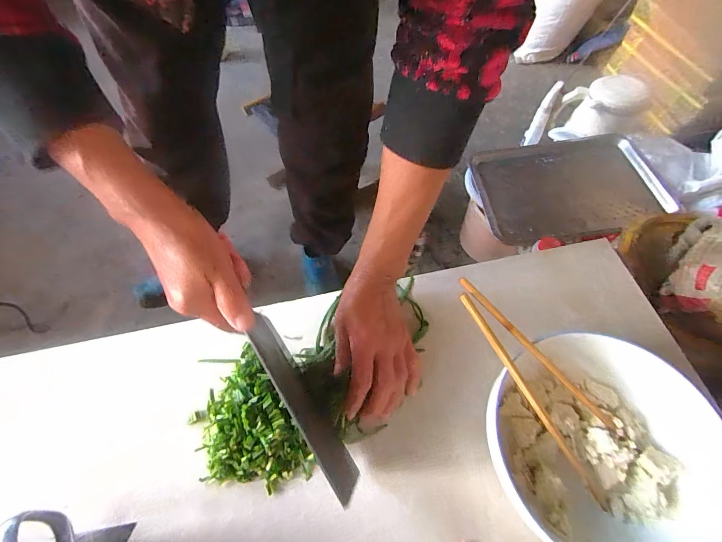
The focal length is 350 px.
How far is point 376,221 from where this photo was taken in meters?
0.359

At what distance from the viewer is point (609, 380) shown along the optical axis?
1.137 feet

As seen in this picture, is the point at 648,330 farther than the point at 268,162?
No

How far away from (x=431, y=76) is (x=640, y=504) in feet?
1.288

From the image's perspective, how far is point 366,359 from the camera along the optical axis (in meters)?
0.343

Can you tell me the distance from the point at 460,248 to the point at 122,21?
2.601 feet

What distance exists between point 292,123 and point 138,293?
579mm

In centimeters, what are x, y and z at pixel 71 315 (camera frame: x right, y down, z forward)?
(-71.6, 11.0, 86.8)

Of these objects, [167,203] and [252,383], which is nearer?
[167,203]

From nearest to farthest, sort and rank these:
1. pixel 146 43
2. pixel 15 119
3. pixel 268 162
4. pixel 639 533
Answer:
1. pixel 15 119
2. pixel 639 533
3. pixel 146 43
4. pixel 268 162

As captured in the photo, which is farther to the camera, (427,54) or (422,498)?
(422,498)

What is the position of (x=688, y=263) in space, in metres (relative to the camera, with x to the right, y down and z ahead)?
(0.492, -0.012, 0.527)

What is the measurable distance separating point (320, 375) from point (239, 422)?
89mm

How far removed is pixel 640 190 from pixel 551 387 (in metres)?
0.587

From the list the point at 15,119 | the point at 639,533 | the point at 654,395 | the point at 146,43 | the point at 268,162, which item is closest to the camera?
the point at 15,119

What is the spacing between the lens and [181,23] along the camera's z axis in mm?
405

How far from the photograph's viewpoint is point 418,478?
340 mm

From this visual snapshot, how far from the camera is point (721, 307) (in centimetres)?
47.5

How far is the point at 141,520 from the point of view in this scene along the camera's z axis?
32.4cm

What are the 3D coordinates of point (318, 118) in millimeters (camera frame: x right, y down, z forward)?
(-63, -223, 512)

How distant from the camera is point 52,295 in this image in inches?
34.83

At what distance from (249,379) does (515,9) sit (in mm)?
376

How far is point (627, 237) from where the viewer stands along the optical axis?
2.040 feet
